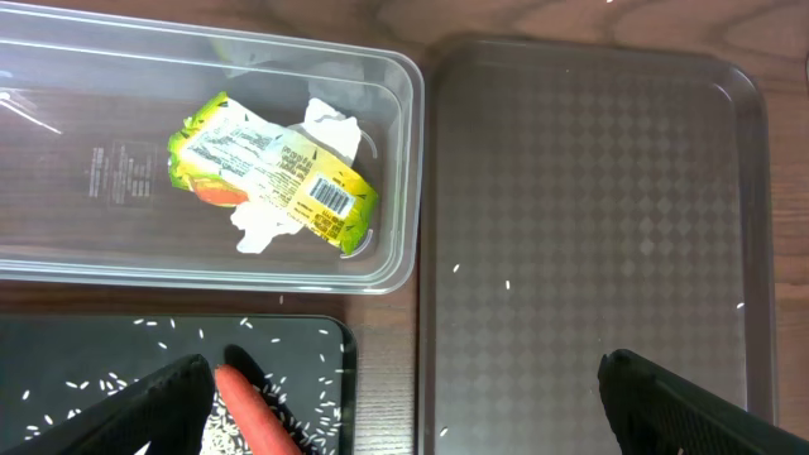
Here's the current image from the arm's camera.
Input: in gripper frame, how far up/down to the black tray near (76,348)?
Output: down 12.6 centimeters
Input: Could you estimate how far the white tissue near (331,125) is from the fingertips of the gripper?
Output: 22.4 centimeters
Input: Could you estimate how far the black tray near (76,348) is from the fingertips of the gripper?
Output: 29.8 centimeters
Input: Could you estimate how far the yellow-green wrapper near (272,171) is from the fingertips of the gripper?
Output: 20.1 centimeters
